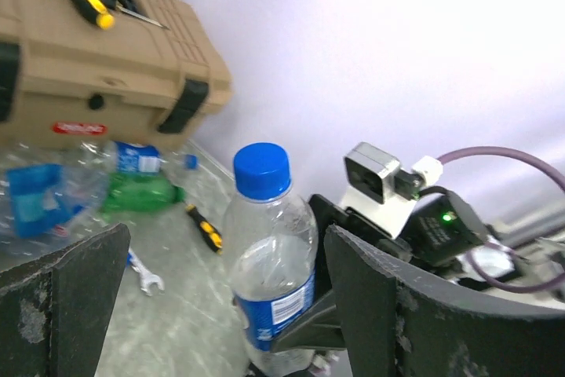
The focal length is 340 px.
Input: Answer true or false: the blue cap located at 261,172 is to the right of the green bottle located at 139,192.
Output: true
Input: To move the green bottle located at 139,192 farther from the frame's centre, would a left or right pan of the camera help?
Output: right
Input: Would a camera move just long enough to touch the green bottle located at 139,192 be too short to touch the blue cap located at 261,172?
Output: no
